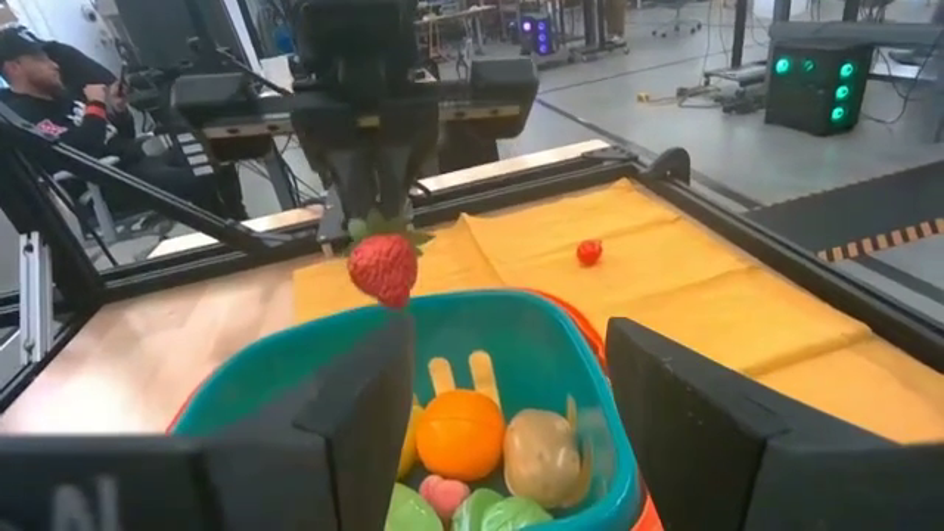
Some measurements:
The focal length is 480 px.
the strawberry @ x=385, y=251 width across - 3.1 centimetres
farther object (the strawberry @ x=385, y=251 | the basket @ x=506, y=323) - the basket
